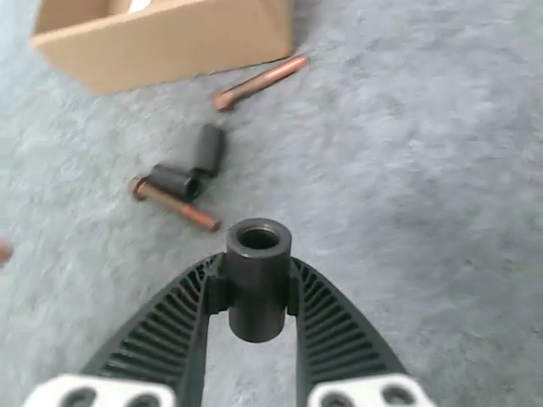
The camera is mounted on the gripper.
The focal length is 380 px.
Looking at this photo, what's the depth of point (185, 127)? 298 millimetres
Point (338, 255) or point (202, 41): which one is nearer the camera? point (338, 255)
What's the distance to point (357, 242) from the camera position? 226 millimetres
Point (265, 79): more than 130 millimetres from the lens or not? yes
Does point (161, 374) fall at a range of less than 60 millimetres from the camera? no
